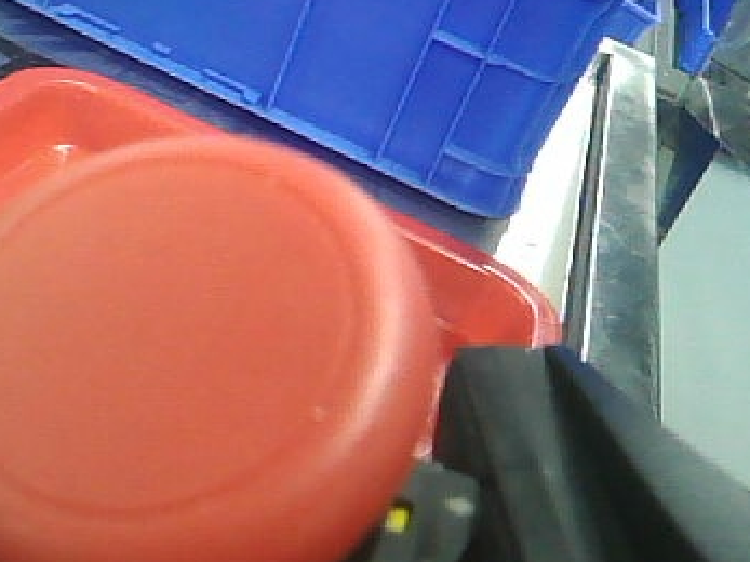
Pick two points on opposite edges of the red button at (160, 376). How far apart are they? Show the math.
Physical span ≈ 3.9 cm
Opposite edges: (0, 216), (342, 558)
Span in the image = √((342 − 0)² + (558 − 216)²) = 484 px
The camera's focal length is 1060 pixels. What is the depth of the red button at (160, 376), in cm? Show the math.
Distance = focal length × physical span ÷ span in the image = 1060 × 3.9 ÷ 484 = 8.5 cm
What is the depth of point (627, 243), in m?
0.541
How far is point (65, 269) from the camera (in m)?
0.084
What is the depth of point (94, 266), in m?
0.084
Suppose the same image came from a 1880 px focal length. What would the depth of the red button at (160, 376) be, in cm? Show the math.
Distance = focal length × physical span ÷ span in the image = 1880 × 3.9 ÷ 484 = 15.1 cm
